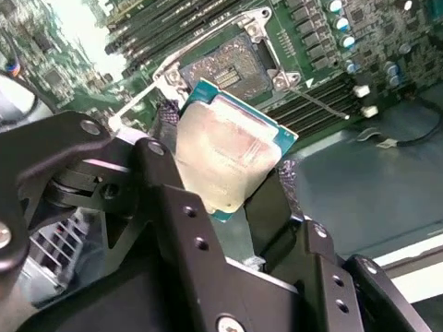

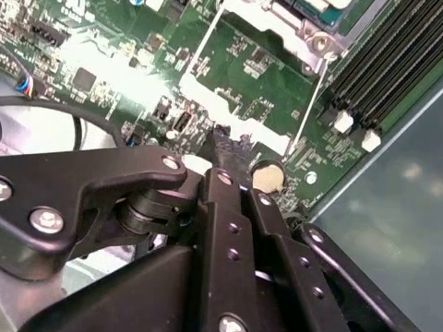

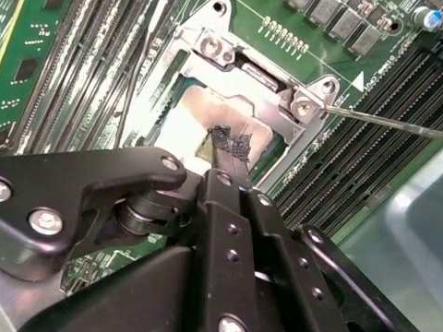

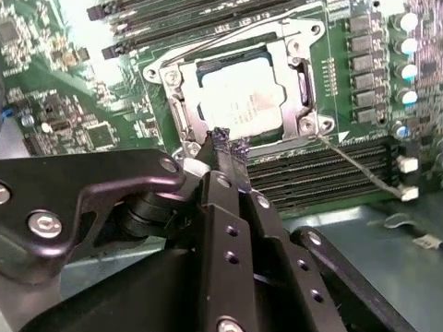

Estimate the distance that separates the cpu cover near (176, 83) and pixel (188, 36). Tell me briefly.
I'd say 2.6 centimeters.
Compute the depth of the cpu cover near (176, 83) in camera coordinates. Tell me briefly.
The depth is 21.2 centimeters.
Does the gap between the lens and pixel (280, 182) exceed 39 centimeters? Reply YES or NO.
NO
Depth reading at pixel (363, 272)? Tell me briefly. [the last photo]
Roughly 20.6 centimeters from the viewpoint.
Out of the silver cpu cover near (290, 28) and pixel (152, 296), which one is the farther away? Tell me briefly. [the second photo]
Probably the silver cpu cover near (290, 28).
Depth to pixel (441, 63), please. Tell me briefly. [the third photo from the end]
The camera is 20.4 centimeters from pixel (441, 63).
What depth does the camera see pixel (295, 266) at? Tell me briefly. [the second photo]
Its depth is about 9.1 centimeters.
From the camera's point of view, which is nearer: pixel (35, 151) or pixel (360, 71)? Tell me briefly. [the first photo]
Pixel (35, 151) is closest.
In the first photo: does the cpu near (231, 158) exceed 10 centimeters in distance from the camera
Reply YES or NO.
YES
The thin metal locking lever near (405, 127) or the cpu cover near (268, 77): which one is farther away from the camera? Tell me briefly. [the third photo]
The farther one is the cpu cover.
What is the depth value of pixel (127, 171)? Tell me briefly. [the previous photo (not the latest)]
Looks like 9.8 centimeters.
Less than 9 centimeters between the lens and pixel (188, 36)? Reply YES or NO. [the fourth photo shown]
NO
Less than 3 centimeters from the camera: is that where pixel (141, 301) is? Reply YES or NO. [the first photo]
NO
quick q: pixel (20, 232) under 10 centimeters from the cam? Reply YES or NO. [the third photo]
YES
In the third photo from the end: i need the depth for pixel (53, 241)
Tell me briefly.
That's 6.4 centimeters.
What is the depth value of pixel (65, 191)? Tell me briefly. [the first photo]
Its depth is about 9.6 centimeters.
